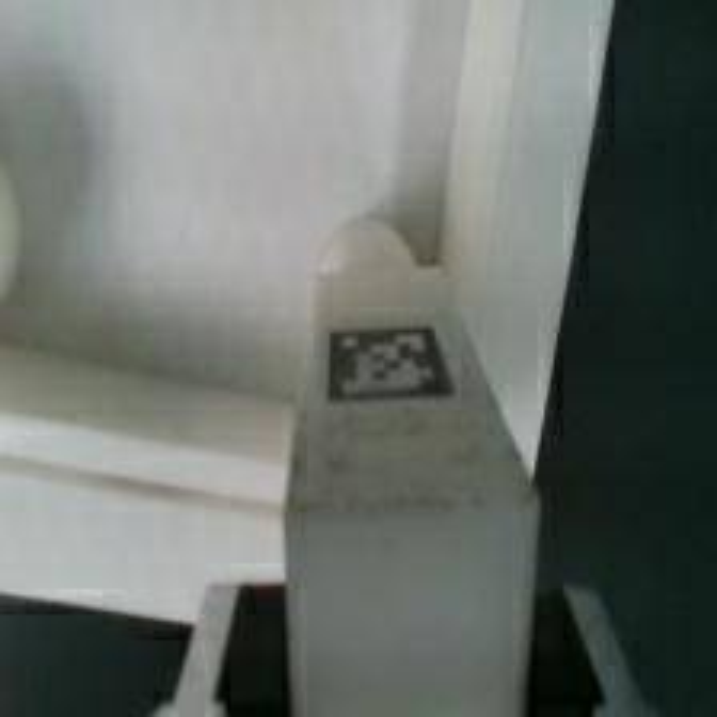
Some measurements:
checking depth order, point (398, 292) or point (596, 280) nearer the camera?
point (398, 292)

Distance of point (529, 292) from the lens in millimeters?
about 127 mm

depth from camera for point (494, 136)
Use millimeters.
about 120 mm

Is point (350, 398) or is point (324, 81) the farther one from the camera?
point (324, 81)

